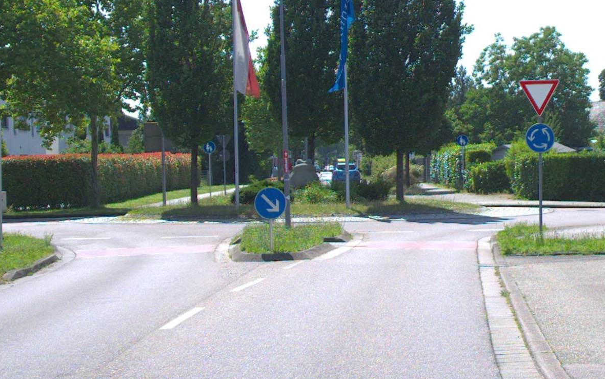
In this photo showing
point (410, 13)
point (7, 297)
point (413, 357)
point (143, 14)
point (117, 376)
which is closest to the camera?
point (117, 376)

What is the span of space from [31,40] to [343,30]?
1158cm

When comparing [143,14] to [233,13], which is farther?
[143,14]

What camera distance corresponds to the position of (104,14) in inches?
2967

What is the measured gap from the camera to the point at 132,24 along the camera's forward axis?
72.8 m

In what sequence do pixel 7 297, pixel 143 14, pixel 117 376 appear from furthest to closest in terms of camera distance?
pixel 143 14, pixel 7 297, pixel 117 376

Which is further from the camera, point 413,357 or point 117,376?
point 413,357

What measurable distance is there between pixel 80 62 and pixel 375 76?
14.6 meters

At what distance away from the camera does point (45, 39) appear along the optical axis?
214 feet

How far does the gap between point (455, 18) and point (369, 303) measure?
122ft

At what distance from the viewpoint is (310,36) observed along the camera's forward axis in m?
63.8

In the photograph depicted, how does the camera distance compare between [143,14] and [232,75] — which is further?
[143,14]

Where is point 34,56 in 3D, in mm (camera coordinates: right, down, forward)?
(-9847, -4842, 64880)

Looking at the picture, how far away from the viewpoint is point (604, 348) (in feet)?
50.0

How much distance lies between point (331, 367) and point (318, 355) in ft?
3.18

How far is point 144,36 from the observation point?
240 feet

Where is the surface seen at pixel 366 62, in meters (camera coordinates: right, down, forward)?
(2.13, -4.13, 57.92)

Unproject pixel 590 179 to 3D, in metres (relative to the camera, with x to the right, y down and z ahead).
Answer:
(12.26, -0.43, 74.49)

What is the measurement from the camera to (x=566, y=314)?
63.4 feet

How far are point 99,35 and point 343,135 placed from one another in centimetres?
1363

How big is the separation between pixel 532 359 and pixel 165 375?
11.0 feet

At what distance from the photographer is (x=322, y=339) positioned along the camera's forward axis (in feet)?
53.6

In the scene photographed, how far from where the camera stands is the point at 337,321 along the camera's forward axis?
61.1 feet
